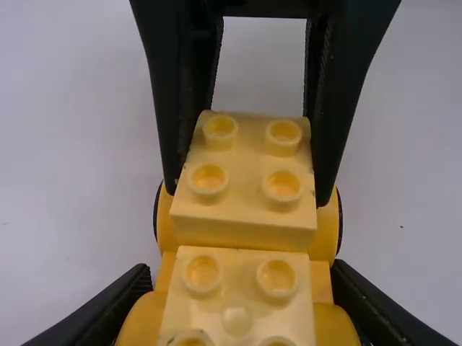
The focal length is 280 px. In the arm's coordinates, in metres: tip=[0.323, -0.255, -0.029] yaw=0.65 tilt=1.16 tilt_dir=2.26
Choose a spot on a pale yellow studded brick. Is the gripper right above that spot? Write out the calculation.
Pale yellow studded brick: at (234, 295)
Going straight down, the gripper lands at: (238, 277)
Error right in the image ≈ 0.002 m
Error up in the image ≈ -0.015 m
Image right, in the arm's axes = (cos(yaw), sin(yaw)) = (cos(0.65), sin(0.65)) = (0.796, 0.605)
Image up, in the arm's axes = (-sin(yaw), cos(yaw)) = (-0.605, 0.796)
Move = error right × image right + error up × image up = 0.002 × (0.796, 0.605) + (-0.015) × (-0.605, 0.796) = (0.011, -0.011) m
Target = tip + move = (0.323, -0.255) + (0.011, -0.011) = (0.334, -0.266) m
Length of the move = √(0.011² + (-0.011)²) = 0.016 m
Lined up (within 0.02 m)? 0.016 < 0.02, so yes
